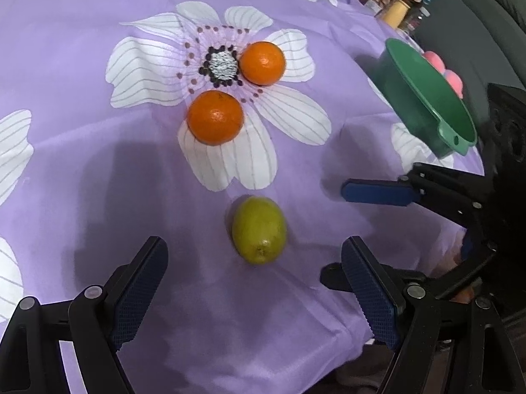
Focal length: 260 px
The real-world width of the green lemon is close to 3.5 centimeters.
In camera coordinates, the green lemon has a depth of 14.5 centimeters.
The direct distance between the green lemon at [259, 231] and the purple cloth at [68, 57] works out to 21.8 centimeters.
